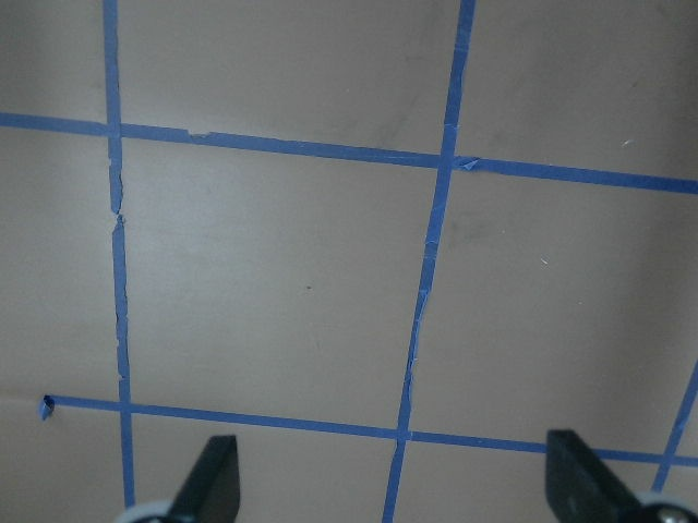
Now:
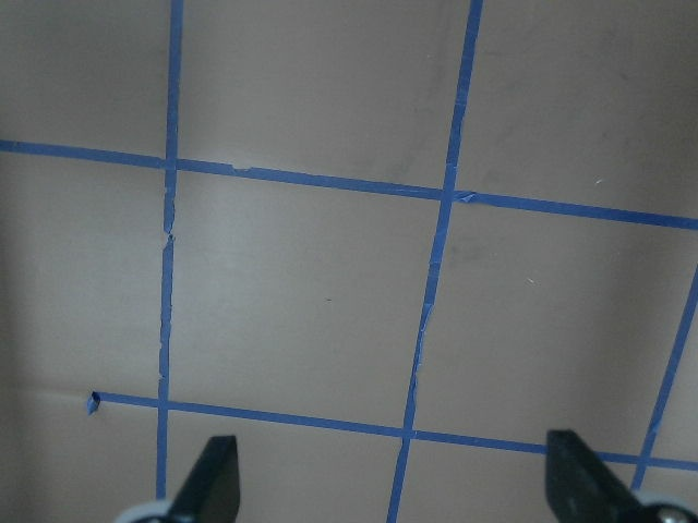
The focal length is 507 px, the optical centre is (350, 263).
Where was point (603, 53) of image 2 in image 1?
out of view
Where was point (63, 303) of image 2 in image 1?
[2, 296]
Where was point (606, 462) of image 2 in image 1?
[622, 462]
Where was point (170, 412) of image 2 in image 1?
[134, 416]
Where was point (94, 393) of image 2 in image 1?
[46, 397]
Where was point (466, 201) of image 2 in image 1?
[468, 168]
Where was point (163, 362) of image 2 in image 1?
[121, 361]
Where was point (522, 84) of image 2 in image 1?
[537, 23]
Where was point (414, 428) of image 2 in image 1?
[410, 429]
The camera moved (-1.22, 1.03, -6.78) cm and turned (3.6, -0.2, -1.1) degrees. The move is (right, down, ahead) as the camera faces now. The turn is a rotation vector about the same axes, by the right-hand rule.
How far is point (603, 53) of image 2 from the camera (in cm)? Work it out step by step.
In image 1: out of view, so can't triangulate
Estimated depth ≈ 40.9 cm
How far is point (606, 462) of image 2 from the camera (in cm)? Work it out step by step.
In image 1: (622, 462)
Lens distortion: small
Corrected for the turn = (622, 462) rotated by (-3.6, 0.2, 1.1) degrees = (628, 506)
Disparity in y = 506 − 462 = 44 px
Pixels from centre = 506 − 263 = 243 px
Depth = (focal length × move down − pixels from centre × move ahead) ÷ disparity = (507 × 1.03 − 243 × (-6.78)) ÷ 44 = (522.21 − (-1647.54)) ÷ 44 = 2169.75 ÷ 44 = 49.3 cm
